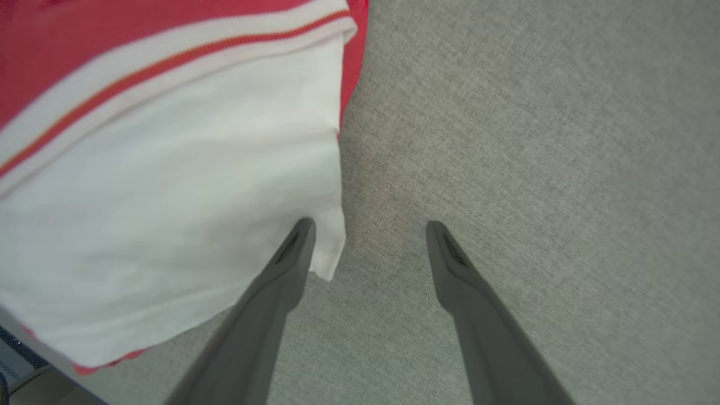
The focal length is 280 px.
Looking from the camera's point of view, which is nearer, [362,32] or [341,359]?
[362,32]

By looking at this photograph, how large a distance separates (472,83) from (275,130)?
0.270 feet

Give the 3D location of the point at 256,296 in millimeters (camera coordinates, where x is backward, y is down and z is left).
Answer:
(-74, 26, 27)

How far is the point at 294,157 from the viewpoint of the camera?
11.0 centimetres

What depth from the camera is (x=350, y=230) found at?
12.3 centimetres

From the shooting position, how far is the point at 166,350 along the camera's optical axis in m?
0.137

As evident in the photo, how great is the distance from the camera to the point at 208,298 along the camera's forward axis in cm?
12.6

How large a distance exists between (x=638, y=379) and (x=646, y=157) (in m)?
0.113

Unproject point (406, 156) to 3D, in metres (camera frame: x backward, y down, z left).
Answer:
(-0.118, -0.019, -0.020)

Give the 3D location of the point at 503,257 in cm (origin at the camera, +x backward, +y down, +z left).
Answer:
(-12.5, 2.5, -6.5)

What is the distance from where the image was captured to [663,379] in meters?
0.134

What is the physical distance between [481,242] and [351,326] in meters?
0.071

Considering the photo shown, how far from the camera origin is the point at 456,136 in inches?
4.61

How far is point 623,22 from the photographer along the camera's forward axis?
11.3 cm

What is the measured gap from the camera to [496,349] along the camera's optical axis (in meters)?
0.061

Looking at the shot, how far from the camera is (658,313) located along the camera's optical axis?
12.9 centimetres

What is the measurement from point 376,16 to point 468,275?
10.4 cm

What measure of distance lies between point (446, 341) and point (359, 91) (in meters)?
0.120
